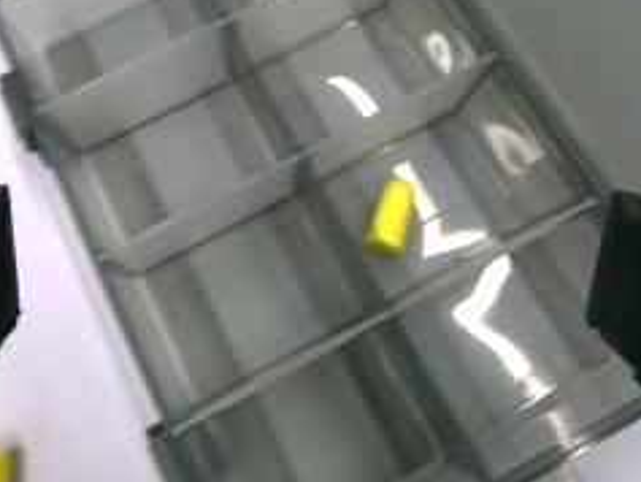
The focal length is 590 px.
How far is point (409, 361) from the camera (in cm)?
17.4
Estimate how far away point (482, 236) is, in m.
0.19
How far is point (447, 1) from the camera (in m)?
0.18
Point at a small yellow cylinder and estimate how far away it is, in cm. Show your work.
Location: (388, 228)
Edge pixels: (382, 249), (404, 182)
Size in the image = √((404 − 382)² + (249 − 182)²) = 71 px
Actual size ≈ 2.3 cm
Depth = focal length × actual size / size in the image = 590 × 2.3 / 71 = 19.1 cm
